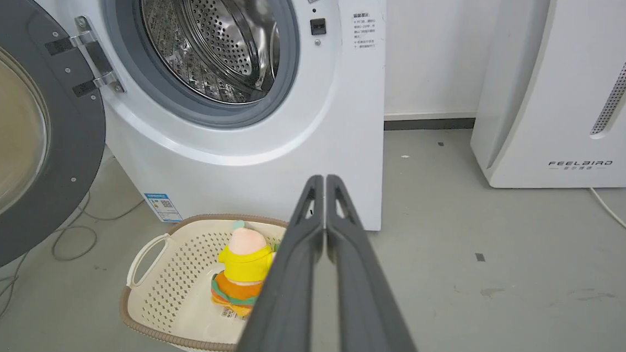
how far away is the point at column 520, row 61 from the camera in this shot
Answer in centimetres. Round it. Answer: 53 cm
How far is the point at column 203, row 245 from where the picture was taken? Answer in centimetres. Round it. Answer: 62 cm
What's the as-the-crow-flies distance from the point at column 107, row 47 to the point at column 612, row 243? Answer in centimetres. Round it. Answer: 109 cm
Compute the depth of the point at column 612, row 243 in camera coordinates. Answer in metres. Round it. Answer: 0.55 m
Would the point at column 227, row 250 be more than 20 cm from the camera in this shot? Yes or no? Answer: Yes
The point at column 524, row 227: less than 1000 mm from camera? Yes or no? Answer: Yes
